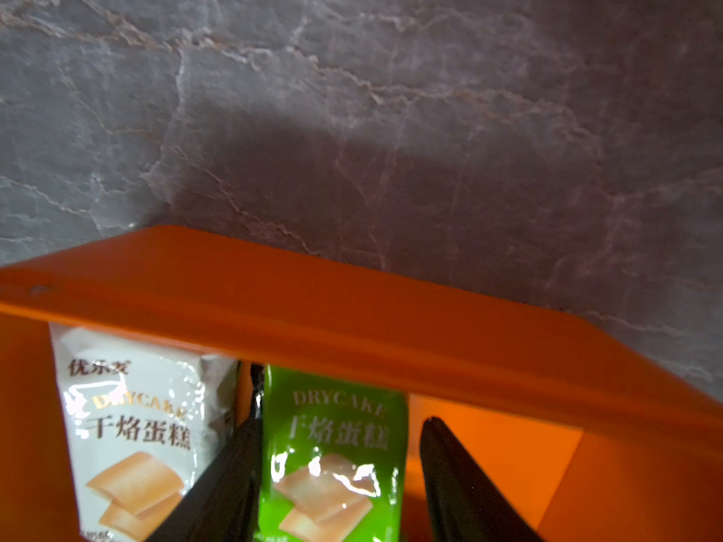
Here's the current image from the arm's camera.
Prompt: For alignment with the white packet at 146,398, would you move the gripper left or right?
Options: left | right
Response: left

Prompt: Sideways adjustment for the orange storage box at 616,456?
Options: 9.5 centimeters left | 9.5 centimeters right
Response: 9.5 centimeters right

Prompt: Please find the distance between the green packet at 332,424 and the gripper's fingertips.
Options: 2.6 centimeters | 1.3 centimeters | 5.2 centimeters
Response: 1.3 centimeters

